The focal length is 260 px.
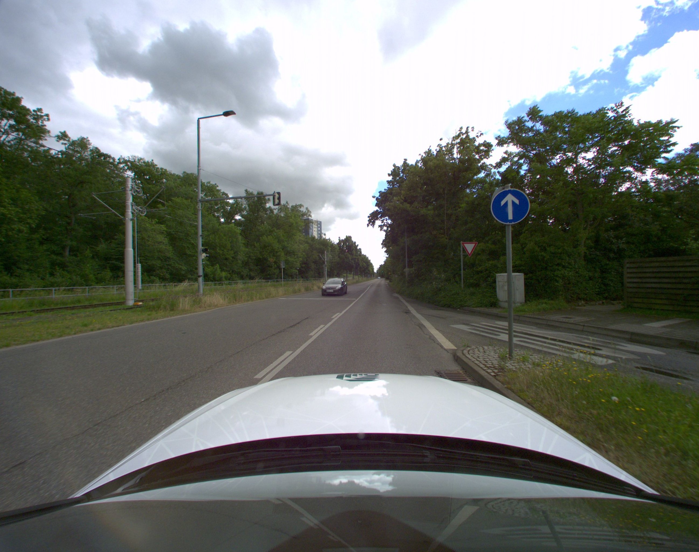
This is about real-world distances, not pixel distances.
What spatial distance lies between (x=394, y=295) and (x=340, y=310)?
1090 centimetres

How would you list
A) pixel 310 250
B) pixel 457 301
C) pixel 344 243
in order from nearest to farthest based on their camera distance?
1. pixel 457 301
2. pixel 344 243
3. pixel 310 250

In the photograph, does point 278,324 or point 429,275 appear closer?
point 278,324

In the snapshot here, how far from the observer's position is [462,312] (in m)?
11.5

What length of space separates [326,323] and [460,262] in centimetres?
1127

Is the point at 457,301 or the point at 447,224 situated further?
the point at 447,224

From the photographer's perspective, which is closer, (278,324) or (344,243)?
(278,324)

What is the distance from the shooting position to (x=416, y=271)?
19.9m

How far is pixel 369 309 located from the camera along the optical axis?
488 inches

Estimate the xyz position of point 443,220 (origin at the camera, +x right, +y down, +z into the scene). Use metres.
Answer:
(6.98, -4.04, 19.33)

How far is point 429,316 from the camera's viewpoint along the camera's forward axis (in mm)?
9989

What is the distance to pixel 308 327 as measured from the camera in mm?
8200

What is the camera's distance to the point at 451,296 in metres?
13.4

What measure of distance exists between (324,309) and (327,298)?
22.5 ft

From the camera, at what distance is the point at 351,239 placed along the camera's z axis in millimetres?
59533

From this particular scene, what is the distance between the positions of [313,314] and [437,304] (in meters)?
7.21

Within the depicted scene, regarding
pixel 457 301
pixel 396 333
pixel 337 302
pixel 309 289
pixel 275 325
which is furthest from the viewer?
pixel 309 289

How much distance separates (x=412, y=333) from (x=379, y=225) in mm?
20606

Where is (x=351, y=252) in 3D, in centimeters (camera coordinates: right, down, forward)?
(41, -512, 5859)

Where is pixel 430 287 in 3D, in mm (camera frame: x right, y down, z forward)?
(4849, 696, 15674)

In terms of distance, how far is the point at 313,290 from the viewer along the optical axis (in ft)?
100

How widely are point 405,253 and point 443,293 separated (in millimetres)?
10246

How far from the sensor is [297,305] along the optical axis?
584 inches
